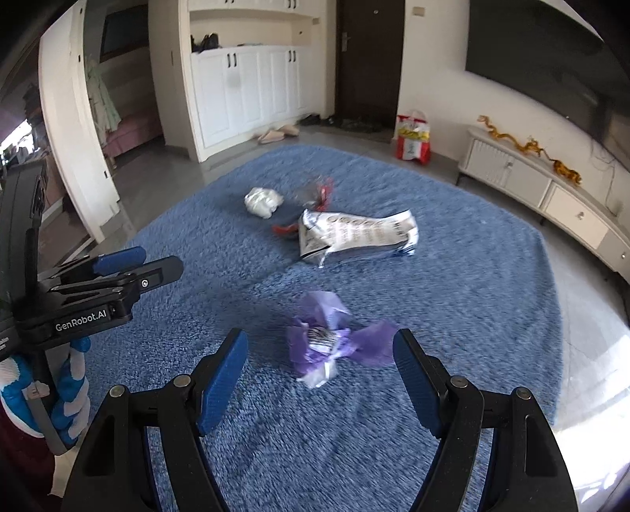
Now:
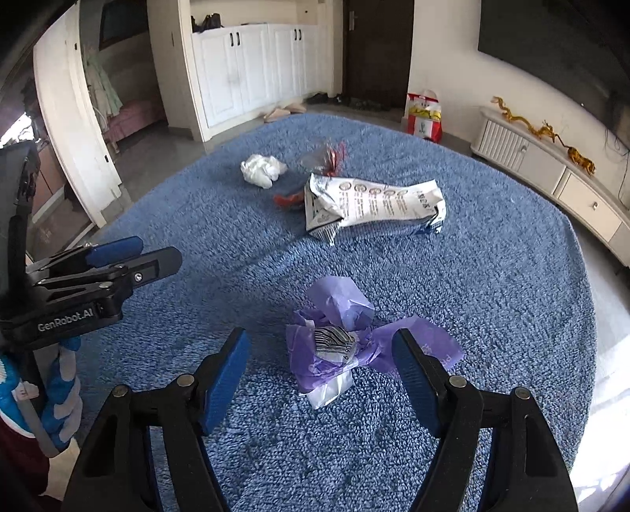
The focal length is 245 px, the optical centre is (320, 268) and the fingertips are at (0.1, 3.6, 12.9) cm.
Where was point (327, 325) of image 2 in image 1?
[317, 326]
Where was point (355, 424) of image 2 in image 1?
[340, 404]
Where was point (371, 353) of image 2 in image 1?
[351, 348]
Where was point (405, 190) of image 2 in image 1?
[383, 220]
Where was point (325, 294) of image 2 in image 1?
[314, 303]
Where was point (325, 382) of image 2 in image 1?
[316, 368]
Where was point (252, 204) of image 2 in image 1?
[255, 232]
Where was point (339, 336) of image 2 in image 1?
[326, 334]
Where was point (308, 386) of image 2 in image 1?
[303, 371]
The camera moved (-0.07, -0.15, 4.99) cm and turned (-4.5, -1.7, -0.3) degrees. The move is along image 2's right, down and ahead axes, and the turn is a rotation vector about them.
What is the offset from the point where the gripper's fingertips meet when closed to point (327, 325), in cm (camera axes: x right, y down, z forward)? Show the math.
Match in image 1: (317, 326)
Lens distortion: small
Without the rotation = (317, 326) rotated by (4.5, 1.7, 0.3) degrees = (324, 306)
Shift in y = 306 - 325 = -19 px
Pixels from centre = 306 - 268 = 38 px
Depth = (focal length * move down - pixels from centre * move ahead) / shift = (245 * (-0.15) - 38 * 4.99) / (-19) = (-36.75 - 189.62) / (-19) = -226.37 / (-19) = 11.9 cm
Right of the camera = (x - centre x) * depth / focal length = (327 - 320) * 11.9 / 245 = 0.3 cm
Down from the camera = (y - centre y) * depth / focal length = (325 - 268) * 11.9 / 245 = 2.8 cm
From the fingertips = (right, down, depth) - fingertips = (0.3, 2.8, 11.9) - (0.1, 3.6, 12.9) = (0.2, -0.8, -1.0) cm
Would the fingertips close on that exact spot? maybe
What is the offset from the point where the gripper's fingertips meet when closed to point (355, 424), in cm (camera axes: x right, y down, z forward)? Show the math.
Match in image 1: (340, 404)
Lens distortion: too large to triangulate
Depth by eye ~ 12.1 cm
Right of the camera ~ 2.1 cm
Down from the camera ~ 9.1 cm
From the fingertips = (right, down, depth) - fingertips = (2.1, 9.1, 12.1) - (0.1, 3.6, 12.9) = (2.0, 5.5, -0.8) cm
Would the fingertips close on that exact spot? no
